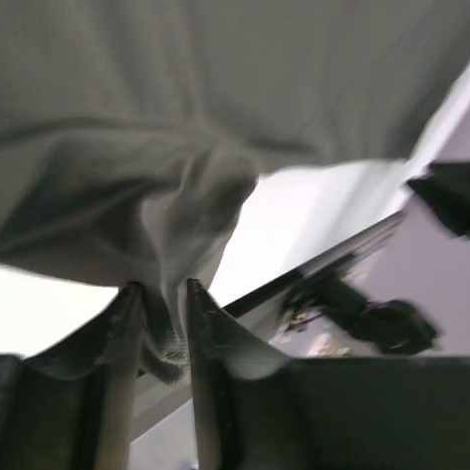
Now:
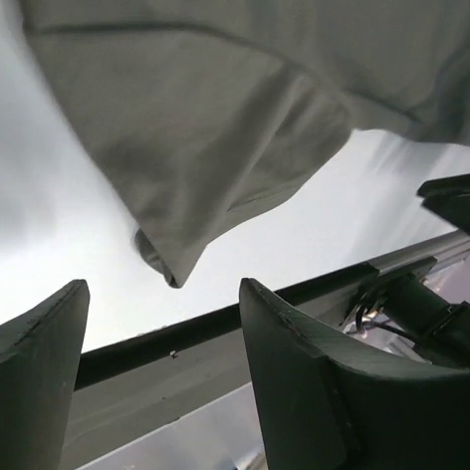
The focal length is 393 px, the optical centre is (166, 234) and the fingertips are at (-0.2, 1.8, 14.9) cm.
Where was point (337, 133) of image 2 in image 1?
[242, 181]
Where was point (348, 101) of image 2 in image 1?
[248, 153]
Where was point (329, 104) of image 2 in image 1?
[228, 159]
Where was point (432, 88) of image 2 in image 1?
[327, 122]
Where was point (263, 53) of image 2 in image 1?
[154, 130]
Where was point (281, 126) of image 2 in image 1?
[188, 187]
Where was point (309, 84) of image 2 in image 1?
[203, 147]
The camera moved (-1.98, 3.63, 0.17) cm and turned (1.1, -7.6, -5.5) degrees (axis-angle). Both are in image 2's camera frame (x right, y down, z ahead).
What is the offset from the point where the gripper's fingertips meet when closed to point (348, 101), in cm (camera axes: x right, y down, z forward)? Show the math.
In image 1: (248, 153)
Lens distortion: small
Without the rotation = (248, 153) rotated by (-1.1, 7.6, 5.5) degrees = (311, 169)
Parallax in y = 169 - 101 = 68 px
Pixels from centre = 169 - 234 = -65 px
Depth = (focal length * move down - pixels from centre * move ahead) / parallax = (393 * 3.63 - (-65) * 0.17) / 68 = (1426.59 - (-11.05)) / 68 = 1437.64 / 68 = 21.1 cm
Right of the camera = (x - centre x) * depth / focal length = (348 - 166) * 21.1 / 393 = 9.8 cm
Down from the camera = (y - centre y) * depth / focal length = (101 - 234) * 21.1 / 393 = -7.1 cm
Offset = (right, down, depth) - fingertips = (9.8, -7.1, 21.1) - (-0.2, 1.8, 14.9) = (10.0, -8.9, 6.2) cm
Between the fingers? no
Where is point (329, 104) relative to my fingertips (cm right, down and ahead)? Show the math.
In image 1: (228, 159)
Lens distortion: small
Without the rotation = (228, 159) rotated by (-1.1, 7.6, 5.5) degrees = (289, 174)
Parallax in y = 174 - 104 = 70 px
Pixels from centre = 174 - 234 = -60 px
Depth = (focal length * move down - pixels from centre * move ahead) / parallax = (393 * 3.63 - (-60) * 0.17) / 70 = (1426.59 - (-10.2)) / 70 = 1436.79 / 70 = 20.5 cm
Right of the camera = (x - centre x) * depth / focal length = (329 - 166) * 20.5 / 393 = 8.5 cm
Down from the camera = (y - centre y) * depth / focal length = (104 - 234) * 20.5 / 393 = -6.8 cm
Offset = (right, down, depth) - fingertips = (8.5, -6.8, 20.5) - (-0.2, 1.8, 14.9) = (8.7, -8.6, 5.6) cm
Between the fingers? no
